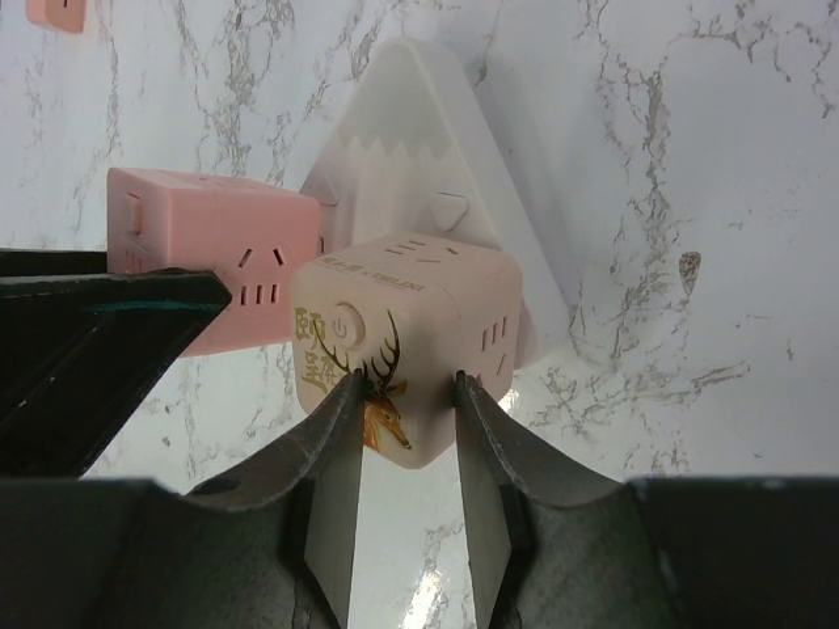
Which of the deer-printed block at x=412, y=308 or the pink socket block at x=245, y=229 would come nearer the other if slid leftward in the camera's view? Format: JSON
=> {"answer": "the deer-printed block"}
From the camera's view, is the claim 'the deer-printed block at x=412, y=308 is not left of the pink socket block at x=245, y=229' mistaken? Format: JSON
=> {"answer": "no"}
